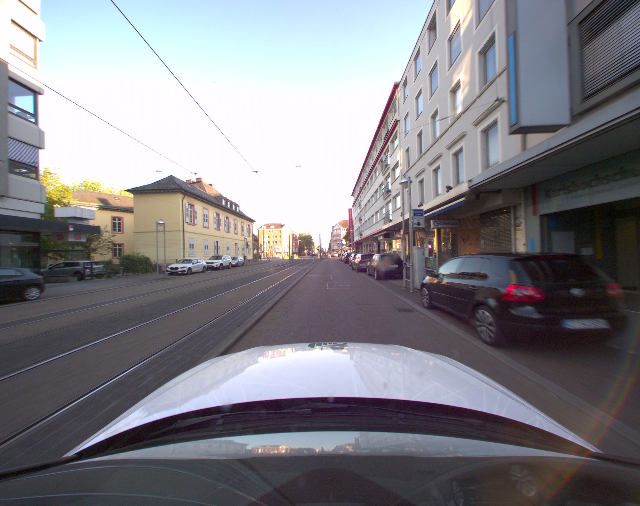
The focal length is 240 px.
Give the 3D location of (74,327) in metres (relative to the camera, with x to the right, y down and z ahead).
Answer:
(-5.30, 1.60, 5.07)

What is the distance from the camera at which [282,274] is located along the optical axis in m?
17.0

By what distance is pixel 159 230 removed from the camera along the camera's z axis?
87.6ft

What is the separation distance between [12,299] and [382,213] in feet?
93.9

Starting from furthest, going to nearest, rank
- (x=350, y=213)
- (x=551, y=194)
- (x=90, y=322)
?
(x=350, y=213) → (x=551, y=194) → (x=90, y=322)

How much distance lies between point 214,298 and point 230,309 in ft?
7.00

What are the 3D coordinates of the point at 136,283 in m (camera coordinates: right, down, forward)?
(-12.32, 2.06, 15.71)

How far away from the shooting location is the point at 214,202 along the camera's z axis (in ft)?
113

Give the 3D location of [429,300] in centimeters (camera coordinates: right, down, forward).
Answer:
(294, 134, 668)

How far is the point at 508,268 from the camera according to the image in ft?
12.0

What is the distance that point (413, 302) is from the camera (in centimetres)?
711

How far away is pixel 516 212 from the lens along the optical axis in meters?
8.34

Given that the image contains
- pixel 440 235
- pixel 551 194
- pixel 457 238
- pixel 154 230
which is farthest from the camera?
pixel 154 230

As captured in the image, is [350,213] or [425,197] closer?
[425,197]

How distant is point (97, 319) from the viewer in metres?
5.80

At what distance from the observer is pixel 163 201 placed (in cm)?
2676

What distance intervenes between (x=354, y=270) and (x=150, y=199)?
24.1 meters

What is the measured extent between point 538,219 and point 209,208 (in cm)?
3484

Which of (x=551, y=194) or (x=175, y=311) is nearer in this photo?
(x=175, y=311)

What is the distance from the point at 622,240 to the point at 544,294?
25.1 feet

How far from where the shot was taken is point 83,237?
1507 centimetres

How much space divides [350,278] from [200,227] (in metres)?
24.8

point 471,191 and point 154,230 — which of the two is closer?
point 471,191
